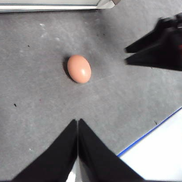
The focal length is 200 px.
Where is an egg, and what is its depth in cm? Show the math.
Location: (79, 68)
Edge pixels: (79, 55), (79, 83)
Apparent size = 83 - 55 = 28 px
Real size ~ 5.5 cm
Distance from the camera = focal length * real size / apparent size = 200 * 5.5 / 28 = 39.3 cm
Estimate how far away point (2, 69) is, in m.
0.334
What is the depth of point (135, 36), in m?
0.590
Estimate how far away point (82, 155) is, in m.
0.100
